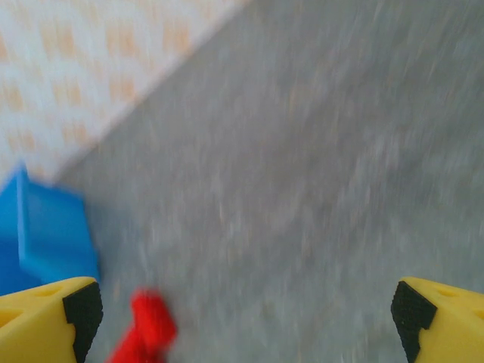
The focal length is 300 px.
**Question for the scene: gripper goes 6 cm ahead in its facing direction — is the blurred red lego at (147, 325) still beyond it? Write 1 for yes and 0 for no.**
1

**Align with the blurred red lego at (147, 325): left or right?**
left

